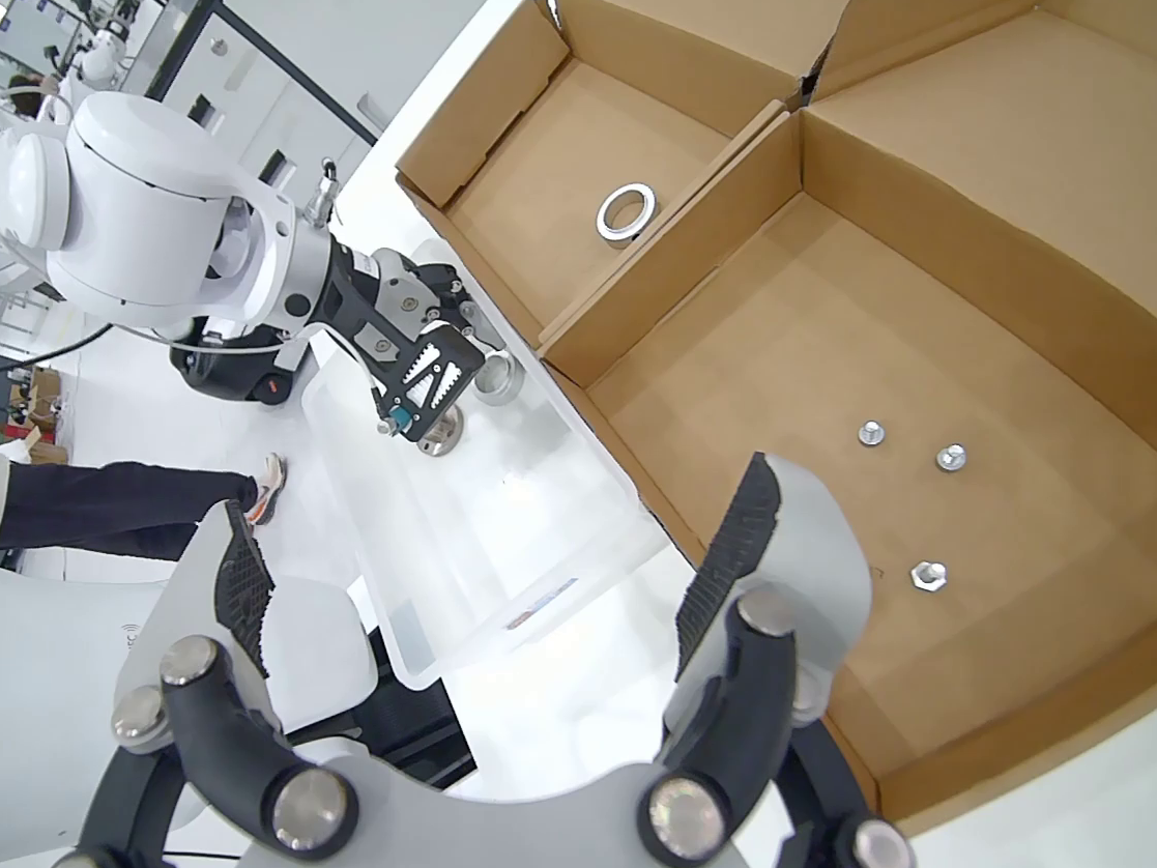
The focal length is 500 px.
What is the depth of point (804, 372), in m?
0.30
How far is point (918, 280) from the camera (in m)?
0.28
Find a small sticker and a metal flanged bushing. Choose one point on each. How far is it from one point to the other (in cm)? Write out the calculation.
Small sticker: pixel (541, 604), depth ~ 31.3 cm
Metal flanged bushing: pixel (633, 194), depth ~ 39.9 cm
Gap in the image plane ~ 32.1 cm
Depth gap = 39.9 - 31.3 = 8.6 cm
Straight-line distance = sqrt(gap in the image plane**2 + depth gap**2) = sqrt(32.1**2 + 8.6**2) = 33.2 cm
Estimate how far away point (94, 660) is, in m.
0.37
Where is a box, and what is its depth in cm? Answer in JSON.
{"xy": [646, 83], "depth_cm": 41.8}
